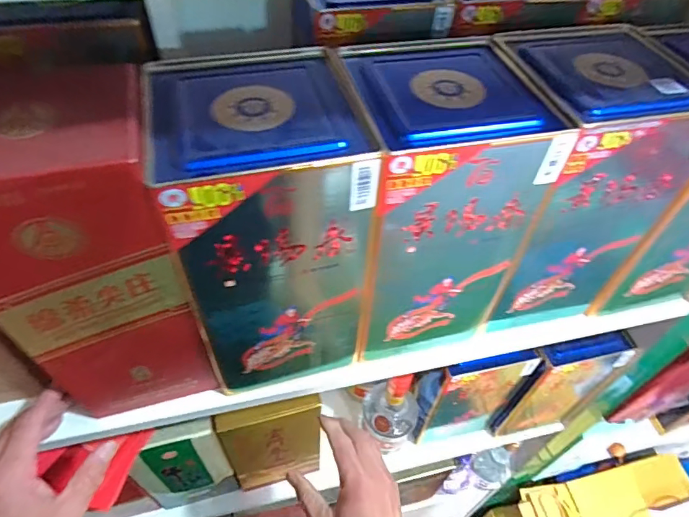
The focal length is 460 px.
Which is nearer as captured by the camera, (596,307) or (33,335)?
(33,335)

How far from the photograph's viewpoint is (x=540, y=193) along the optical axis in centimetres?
35.2

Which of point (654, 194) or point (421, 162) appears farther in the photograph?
point (654, 194)

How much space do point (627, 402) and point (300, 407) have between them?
1.985ft

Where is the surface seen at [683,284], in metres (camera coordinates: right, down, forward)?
(0.396, 0.030, 0.540)

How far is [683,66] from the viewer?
38.5cm

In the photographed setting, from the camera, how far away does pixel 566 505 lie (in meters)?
1.14

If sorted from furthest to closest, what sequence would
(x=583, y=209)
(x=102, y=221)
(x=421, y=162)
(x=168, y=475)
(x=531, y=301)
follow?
(x=168, y=475) → (x=531, y=301) → (x=583, y=209) → (x=421, y=162) → (x=102, y=221)

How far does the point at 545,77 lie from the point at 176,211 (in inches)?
11.70

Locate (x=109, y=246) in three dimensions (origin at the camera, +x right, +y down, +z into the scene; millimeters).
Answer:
(-147, -8, 288)

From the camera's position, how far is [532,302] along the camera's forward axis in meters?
0.50

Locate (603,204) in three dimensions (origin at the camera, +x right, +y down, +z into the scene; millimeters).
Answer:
(221, -46, 395)

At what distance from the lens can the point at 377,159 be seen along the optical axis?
28.6 cm

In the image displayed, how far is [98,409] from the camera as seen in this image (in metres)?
0.43

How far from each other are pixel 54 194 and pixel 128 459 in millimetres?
398

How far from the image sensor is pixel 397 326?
0.45 meters

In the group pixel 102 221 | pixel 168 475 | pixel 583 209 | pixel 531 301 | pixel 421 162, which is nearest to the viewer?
pixel 102 221

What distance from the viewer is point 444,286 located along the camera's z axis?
0.42 metres

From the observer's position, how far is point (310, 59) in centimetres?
36.1

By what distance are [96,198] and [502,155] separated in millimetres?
253

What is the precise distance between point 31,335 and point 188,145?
0.18 metres

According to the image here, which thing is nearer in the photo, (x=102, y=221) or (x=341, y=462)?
(x=102, y=221)

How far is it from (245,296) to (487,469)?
3.212ft
